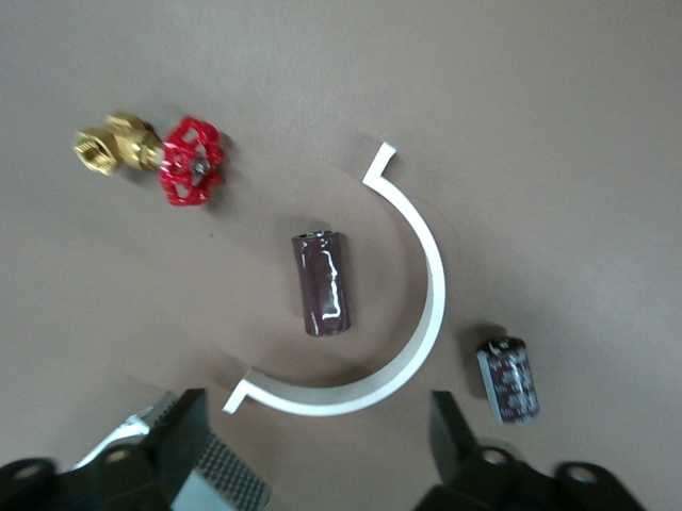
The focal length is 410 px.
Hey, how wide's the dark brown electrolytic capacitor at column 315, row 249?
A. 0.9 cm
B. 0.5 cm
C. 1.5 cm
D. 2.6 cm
D. 2.6 cm
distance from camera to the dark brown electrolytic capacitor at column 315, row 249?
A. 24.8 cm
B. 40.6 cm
A. 24.8 cm
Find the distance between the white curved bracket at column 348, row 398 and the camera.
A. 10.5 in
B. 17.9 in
A. 10.5 in
